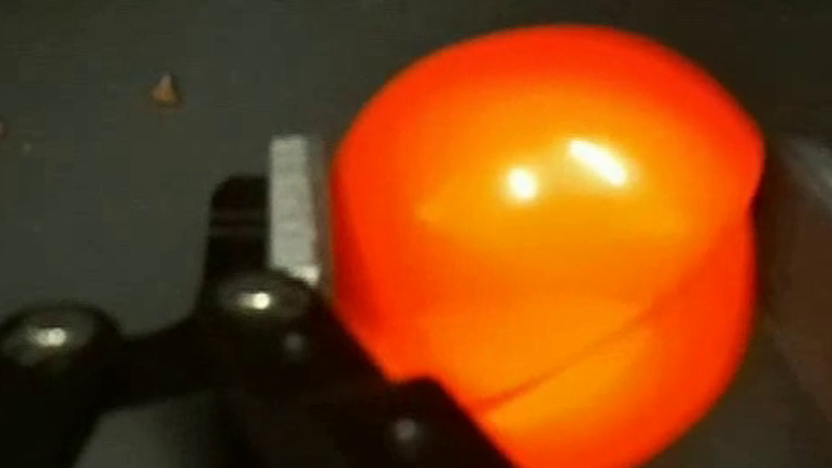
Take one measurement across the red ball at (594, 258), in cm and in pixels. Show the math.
Actual size ≈ 5.6 cm
Edges: (377, 95), (735, 365)
Size in the image = √((735 - 377)² + (365 - 95)²) = 448 px
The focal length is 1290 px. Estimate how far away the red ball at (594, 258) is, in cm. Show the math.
Depth = focal length × actual size / size in the image = 1290 × 5.6 / 448 = 16.1 cm
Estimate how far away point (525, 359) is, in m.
0.151
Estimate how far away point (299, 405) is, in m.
0.102
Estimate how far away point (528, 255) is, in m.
0.150
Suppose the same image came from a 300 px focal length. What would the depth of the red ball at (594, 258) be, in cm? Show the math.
Depth = focal length × actual size / size in the image = 300 × 5.6 / 448 = 3.8 cm
